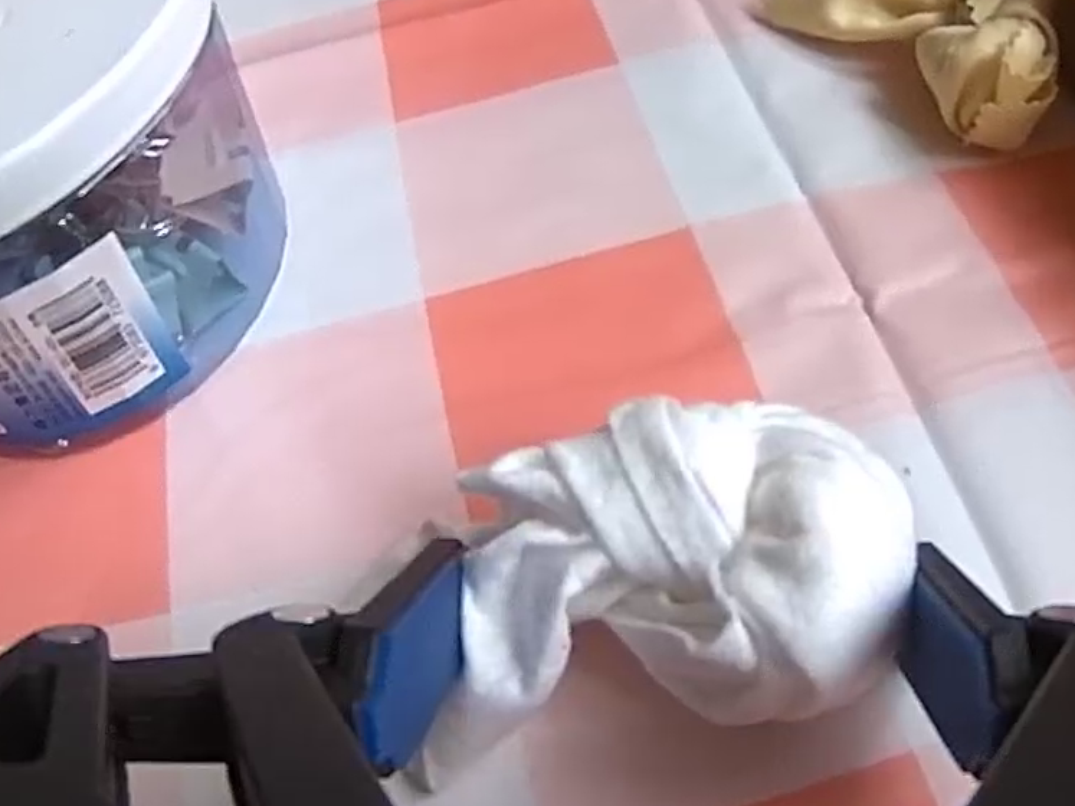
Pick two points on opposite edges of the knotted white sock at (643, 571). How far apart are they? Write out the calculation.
Physical size ≈ 3.8 cm
Edges: (612, 412), (668, 693)
Apparent size = √((668 - 612)² + (693 - 412)²) = 287 px
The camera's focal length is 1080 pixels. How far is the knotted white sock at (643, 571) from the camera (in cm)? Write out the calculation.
Depth = focal length · physical size / apparent size = 1080 · 3.8 / 287 = 14.3 cm
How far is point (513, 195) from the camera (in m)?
0.227
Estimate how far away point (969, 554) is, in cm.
17.0
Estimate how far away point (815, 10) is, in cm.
25.2
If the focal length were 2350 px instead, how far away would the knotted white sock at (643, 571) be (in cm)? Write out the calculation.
Depth = focal length · physical size / apparent size = 2350 · 3.8 / 287 = 31.1 cm
